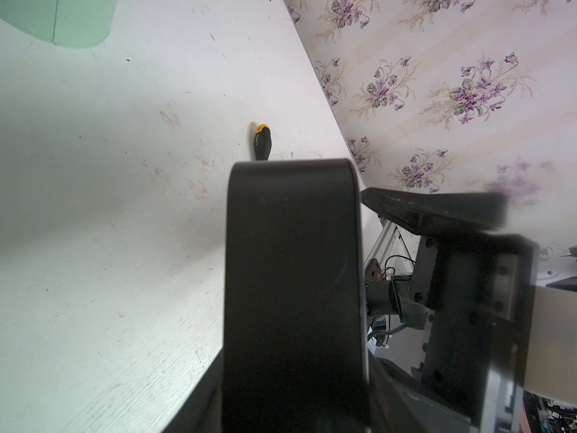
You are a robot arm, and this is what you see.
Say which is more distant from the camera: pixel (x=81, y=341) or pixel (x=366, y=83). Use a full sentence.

Seen from the camera, of pixel (x=81, y=341) and pixel (x=366, y=83) the further one is pixel (x=366, y=83).

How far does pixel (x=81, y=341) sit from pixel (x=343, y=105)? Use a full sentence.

Pixel (x=81, y=341) lies at a distance from pixel (x=343, y=105) of about 722 millimeters.

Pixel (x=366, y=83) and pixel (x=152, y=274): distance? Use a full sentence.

The 3D distance between pixel (x=366, y=83) and pixel (x=152, y=274) comes to 664 millimeters.

